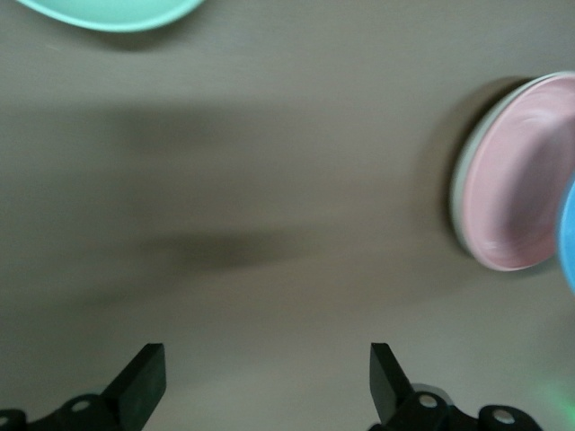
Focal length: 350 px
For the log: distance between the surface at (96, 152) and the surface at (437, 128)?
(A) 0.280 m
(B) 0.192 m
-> A
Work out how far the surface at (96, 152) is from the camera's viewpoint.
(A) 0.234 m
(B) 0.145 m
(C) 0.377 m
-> A
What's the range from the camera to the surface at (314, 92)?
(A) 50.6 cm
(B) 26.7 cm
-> B
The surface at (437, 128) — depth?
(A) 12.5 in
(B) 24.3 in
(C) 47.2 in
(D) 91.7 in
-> A
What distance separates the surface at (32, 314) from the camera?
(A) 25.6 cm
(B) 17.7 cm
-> A
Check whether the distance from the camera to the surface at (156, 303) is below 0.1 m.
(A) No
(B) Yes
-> A
